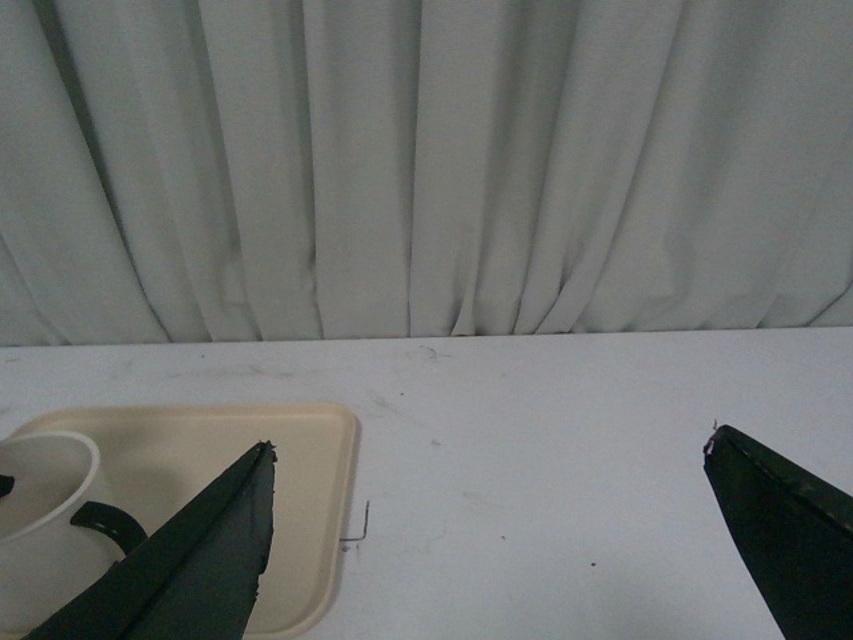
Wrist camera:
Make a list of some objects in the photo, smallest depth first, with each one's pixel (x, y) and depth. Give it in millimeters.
1. beige tray: [155, 460], 454 mm
2. gray curtain: [171, 170], 476 mm

